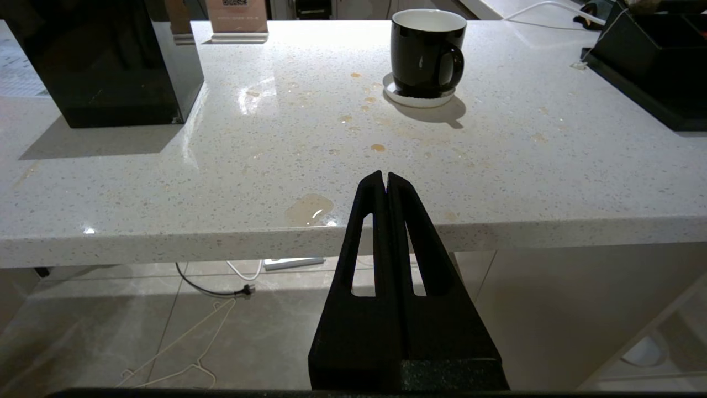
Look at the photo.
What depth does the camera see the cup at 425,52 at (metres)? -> about 0.434 metres
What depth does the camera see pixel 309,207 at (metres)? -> about 0.336 metres
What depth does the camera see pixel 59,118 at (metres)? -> about 0.444 metres
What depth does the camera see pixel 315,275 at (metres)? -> about 1.311 metres
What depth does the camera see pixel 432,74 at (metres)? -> about 0.452 metres
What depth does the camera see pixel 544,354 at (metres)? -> about 0.766 metres
